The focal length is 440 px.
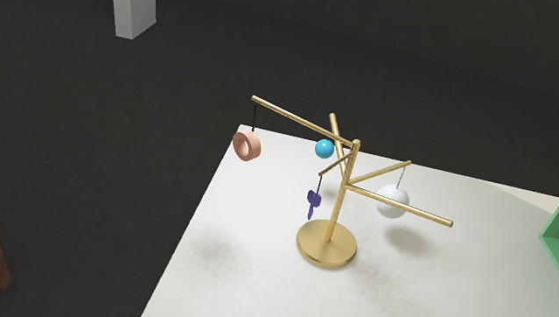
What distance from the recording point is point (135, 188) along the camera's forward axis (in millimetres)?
1906

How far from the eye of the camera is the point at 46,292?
4.765 ft

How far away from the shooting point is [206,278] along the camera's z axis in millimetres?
732

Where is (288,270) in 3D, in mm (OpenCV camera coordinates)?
(16, 197, 770)

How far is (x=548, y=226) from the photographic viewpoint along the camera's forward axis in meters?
0.914

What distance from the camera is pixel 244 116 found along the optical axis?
2.517 metres

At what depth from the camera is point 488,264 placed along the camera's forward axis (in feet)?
2.784

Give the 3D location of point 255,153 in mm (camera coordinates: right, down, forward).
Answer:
(-38, -8, 720)

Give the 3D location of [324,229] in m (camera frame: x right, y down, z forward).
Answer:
(0.089, 0.139, 0.845)

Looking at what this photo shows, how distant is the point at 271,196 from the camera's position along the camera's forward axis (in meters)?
0.924

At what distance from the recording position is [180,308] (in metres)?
0.681

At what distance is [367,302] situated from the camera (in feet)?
2.414
